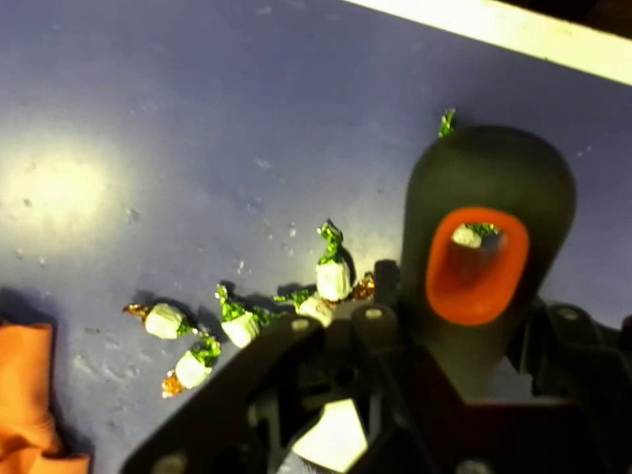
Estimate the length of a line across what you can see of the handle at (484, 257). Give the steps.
True size: about 3.7 cm
Edges: (405, 218), (539, 285)
Size in pixels = sqrt((539 - 405)^2 + (285 - 218)^2) = 150 px
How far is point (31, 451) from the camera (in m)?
0.353
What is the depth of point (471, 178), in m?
0.106
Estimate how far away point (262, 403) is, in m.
0.095
